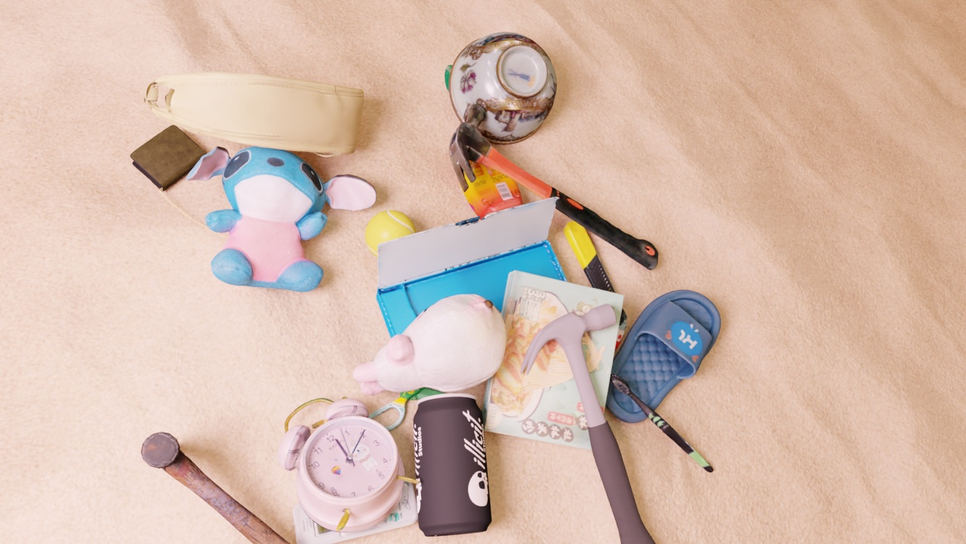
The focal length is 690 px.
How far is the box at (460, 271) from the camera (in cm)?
85.9
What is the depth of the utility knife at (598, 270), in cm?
94.8
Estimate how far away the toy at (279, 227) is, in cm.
85.0
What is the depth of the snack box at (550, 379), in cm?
84.2
